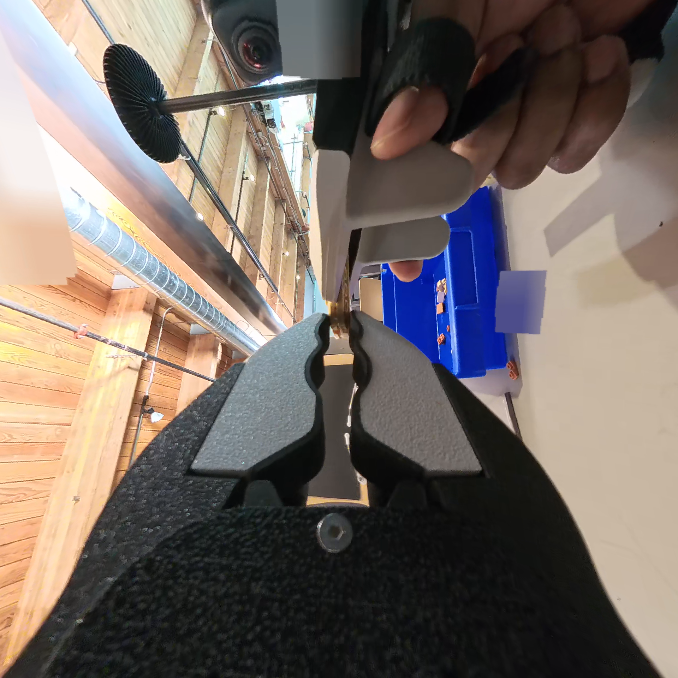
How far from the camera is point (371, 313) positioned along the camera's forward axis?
2.100 m

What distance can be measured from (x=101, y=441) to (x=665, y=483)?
121.27 inches

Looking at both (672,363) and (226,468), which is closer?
(226,468)

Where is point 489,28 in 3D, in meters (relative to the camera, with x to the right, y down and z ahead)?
(0.054, -0.110, 0.101)

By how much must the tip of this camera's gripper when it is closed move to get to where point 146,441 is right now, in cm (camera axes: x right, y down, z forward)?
(-212.8, 114.3, 300.7)

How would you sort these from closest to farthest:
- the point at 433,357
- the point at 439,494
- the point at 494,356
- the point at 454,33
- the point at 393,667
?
the point at 393,667
the point at 439,494
the point at 454,33
the point at 494,356
the point at 433,357

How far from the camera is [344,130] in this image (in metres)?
0.100

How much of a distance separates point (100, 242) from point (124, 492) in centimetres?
240.7

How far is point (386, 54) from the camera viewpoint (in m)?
0.106

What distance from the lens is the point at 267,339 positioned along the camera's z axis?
4.857 metres

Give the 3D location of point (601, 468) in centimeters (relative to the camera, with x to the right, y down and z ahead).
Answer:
(14.9, 7.4, 16.1)

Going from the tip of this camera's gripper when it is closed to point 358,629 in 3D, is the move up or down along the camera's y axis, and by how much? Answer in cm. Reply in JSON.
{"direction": "down", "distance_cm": 5.1}

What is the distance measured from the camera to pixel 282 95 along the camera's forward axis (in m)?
1.200

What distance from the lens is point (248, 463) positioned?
6.4cm

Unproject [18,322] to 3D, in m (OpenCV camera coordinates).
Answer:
(-2.269, -0.116, 2.017)

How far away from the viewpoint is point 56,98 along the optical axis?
1.509m

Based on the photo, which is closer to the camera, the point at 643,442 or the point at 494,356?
the point at 643,442

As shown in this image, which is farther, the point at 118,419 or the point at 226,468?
the point at 118,419

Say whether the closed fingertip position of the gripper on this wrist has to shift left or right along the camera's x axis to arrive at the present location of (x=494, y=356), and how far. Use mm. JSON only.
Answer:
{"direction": "right", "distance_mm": 147}

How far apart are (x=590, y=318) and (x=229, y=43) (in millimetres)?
249

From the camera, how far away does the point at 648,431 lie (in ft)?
0.435

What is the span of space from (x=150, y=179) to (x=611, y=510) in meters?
2.703

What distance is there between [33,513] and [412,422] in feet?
10.796

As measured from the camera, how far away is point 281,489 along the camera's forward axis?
7.1 cm

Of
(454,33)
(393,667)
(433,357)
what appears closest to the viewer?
(393,667)

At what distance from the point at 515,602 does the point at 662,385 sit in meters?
0.144

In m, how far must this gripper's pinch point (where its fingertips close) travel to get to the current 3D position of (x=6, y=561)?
3.260
